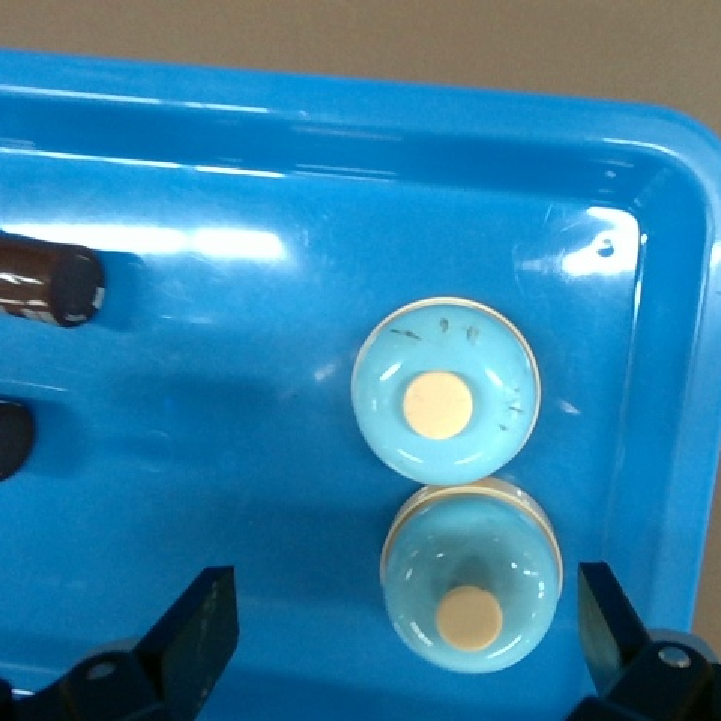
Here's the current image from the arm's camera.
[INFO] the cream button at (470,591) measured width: 0.020 meters.
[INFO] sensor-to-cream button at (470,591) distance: 0.176 meters.
